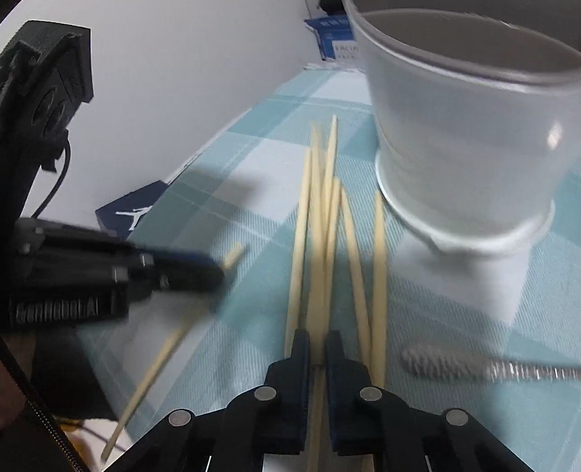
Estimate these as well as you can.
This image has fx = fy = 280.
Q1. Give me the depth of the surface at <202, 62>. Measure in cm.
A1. Roughly 78.4 centimetres.

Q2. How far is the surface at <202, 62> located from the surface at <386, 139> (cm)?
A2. Just about 93.3 centimetres.

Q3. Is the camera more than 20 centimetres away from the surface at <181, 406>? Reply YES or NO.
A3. NO

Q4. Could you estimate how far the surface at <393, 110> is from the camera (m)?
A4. Maybe 0.094 metres.

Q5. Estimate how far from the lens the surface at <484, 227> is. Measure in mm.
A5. Its depth is about 109 millimetres.

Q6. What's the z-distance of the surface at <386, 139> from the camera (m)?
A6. Its depth is about 0.119 metres.

